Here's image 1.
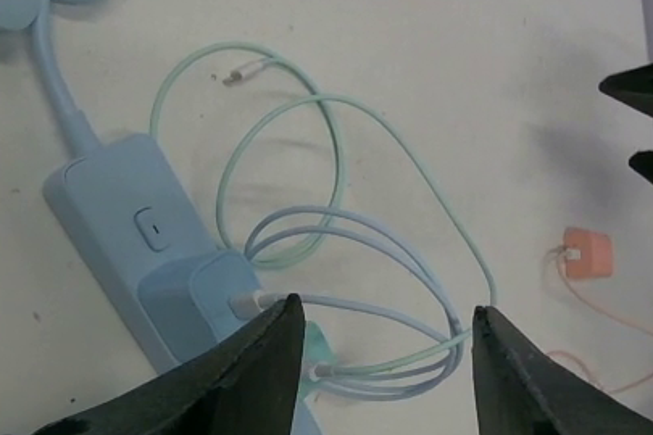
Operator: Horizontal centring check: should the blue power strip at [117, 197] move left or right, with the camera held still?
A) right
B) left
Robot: A) right
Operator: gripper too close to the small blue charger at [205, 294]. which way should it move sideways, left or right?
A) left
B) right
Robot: B) right
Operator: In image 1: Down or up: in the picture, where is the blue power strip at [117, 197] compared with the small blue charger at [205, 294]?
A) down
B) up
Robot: B) up
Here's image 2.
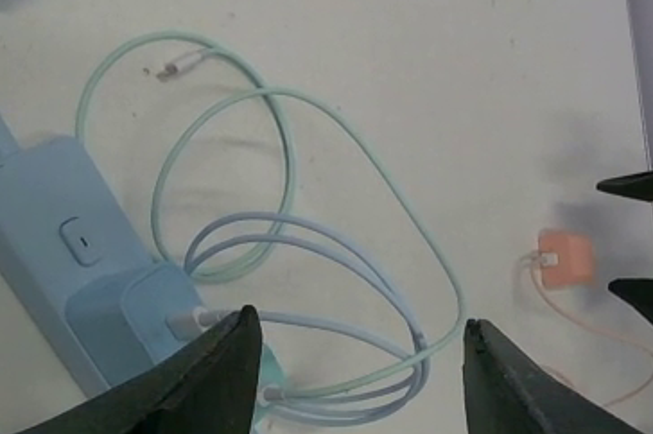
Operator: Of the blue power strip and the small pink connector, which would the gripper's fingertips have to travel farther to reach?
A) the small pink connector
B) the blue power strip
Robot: A) the small pink connector
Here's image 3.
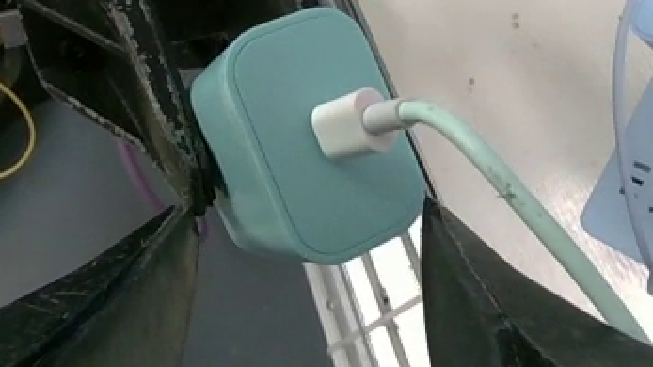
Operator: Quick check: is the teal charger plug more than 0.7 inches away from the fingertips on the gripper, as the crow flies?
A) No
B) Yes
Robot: B) Yes
